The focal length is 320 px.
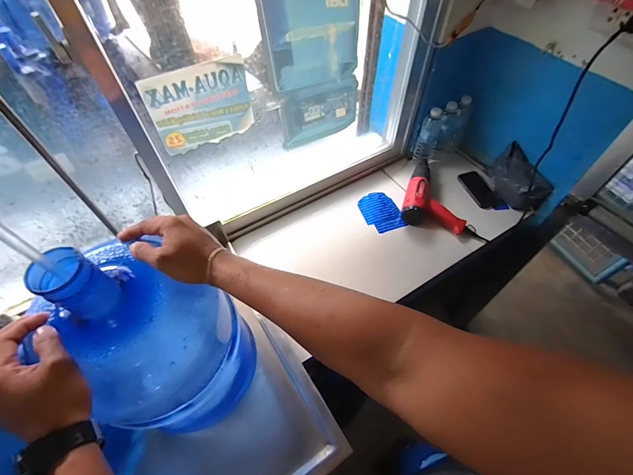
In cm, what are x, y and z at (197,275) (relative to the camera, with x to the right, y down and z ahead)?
(-15.6, 5.0, 41.8)

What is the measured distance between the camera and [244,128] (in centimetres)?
73.4

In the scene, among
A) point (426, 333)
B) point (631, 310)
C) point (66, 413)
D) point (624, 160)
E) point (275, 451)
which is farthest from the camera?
point (631, 310)

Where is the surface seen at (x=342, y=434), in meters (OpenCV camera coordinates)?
(0.051, 0.388, 0.627)

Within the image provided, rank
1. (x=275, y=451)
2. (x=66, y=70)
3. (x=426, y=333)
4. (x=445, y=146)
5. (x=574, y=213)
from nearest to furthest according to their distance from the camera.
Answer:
1. (x=426, y=333)
2. (x=66, y=70)
3. (x=275, y=451)
4. (x=574, y=213)
5. (x=445, y=146)

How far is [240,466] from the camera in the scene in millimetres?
643

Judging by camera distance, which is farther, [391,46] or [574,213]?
[391,46]

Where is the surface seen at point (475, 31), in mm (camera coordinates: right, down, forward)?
(452, -586, 905)

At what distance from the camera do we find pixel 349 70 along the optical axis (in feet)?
2.54

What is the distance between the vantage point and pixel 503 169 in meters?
0.99

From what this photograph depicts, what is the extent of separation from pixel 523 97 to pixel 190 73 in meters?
0.92

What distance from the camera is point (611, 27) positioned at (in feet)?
2.15

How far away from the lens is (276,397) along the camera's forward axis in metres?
0.69

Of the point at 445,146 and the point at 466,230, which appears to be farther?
the point at 445,146

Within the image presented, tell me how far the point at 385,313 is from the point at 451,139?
1003mm

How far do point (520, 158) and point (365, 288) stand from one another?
62.3 centimetres

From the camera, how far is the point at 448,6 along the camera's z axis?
0.77 m

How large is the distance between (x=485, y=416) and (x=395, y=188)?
2.920 ft

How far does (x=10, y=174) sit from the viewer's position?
1.880 ft

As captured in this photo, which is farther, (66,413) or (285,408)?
(285,408)

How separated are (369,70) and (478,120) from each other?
1.345 feet

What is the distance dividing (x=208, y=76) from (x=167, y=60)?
0.08 meters

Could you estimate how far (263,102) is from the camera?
71.3 centimetres
